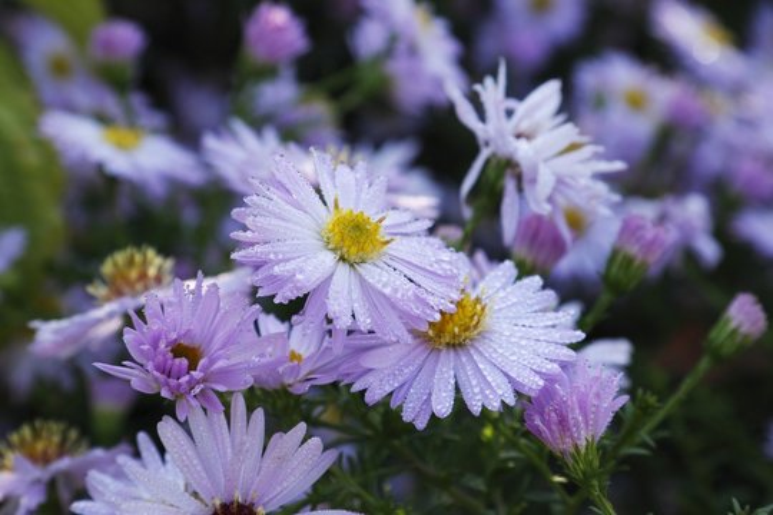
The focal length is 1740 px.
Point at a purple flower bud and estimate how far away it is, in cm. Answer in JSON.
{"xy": [574, 408], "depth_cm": 23.6}
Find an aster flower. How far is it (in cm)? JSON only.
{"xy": [344, 252], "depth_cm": 24.4}
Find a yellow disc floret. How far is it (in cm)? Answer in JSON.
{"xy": [132, 273], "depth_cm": 29.0}
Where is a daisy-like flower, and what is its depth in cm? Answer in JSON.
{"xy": [473, 351], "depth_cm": 24.7}
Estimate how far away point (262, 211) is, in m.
0.24
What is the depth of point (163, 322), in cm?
23.0
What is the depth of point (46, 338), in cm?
27.8
